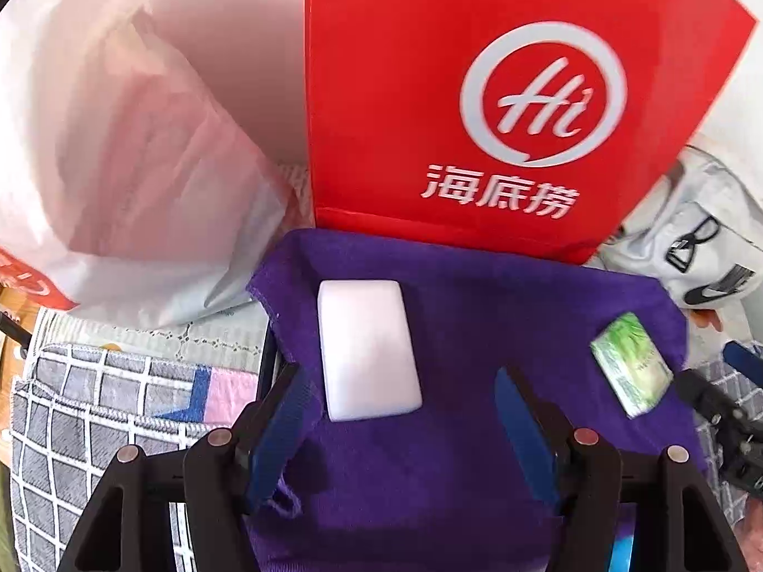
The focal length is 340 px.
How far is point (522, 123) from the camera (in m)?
0.15
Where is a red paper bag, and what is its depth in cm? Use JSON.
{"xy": [512, 65], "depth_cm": 12.1}
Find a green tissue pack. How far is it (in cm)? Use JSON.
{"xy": [625, 353], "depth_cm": 22.0}
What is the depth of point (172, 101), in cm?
10.8
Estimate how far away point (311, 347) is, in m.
0.20
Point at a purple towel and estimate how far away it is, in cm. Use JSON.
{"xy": [423, 495], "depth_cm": 17.6}
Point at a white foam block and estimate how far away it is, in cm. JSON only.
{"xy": [370, 377], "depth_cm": 17.9}
